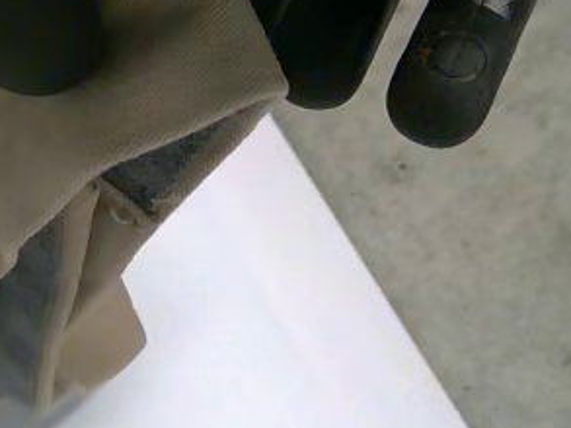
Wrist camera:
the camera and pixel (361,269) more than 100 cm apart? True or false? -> False
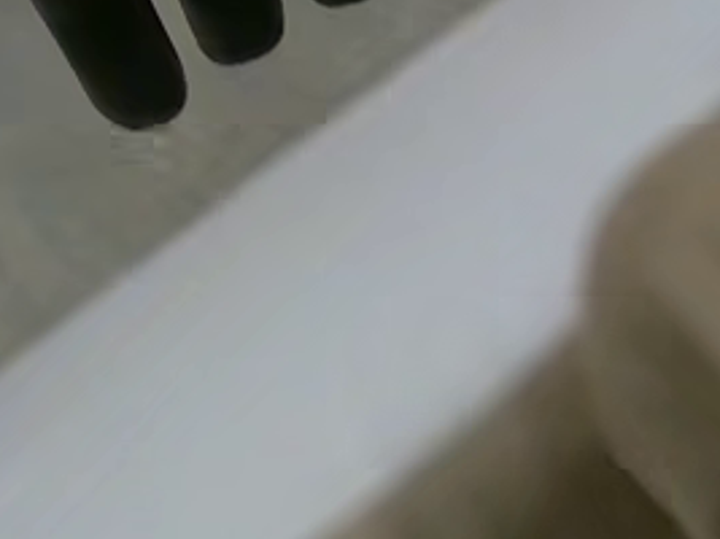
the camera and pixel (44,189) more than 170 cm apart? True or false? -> False
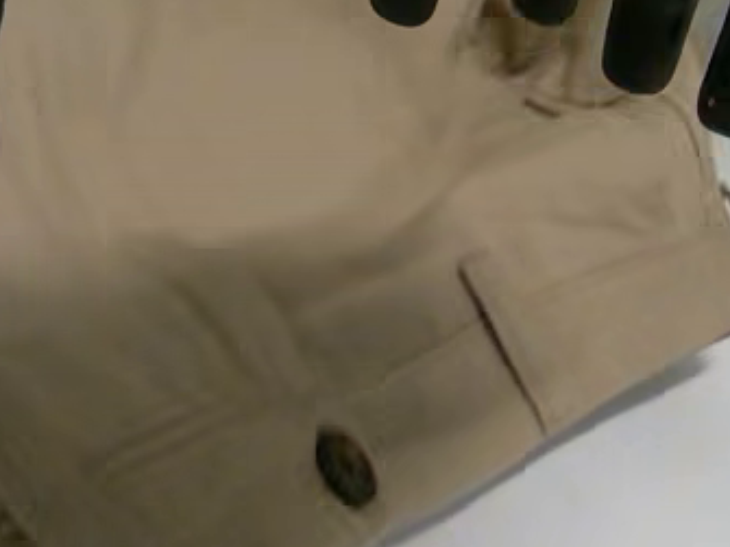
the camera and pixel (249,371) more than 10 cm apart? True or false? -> True
